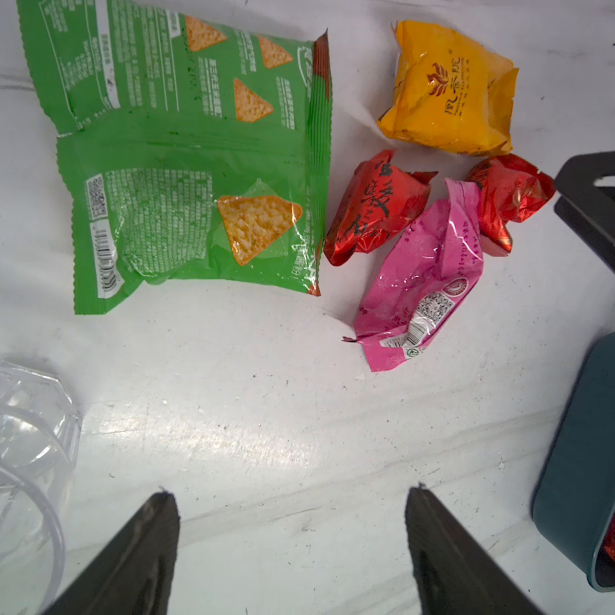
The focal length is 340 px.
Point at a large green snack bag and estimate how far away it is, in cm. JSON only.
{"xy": [187, 107], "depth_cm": 14.3}
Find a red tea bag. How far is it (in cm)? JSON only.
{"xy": [385, 197], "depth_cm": 18.6}
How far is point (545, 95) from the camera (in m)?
0.271
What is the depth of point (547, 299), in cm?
32.3
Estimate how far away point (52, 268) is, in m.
0.173
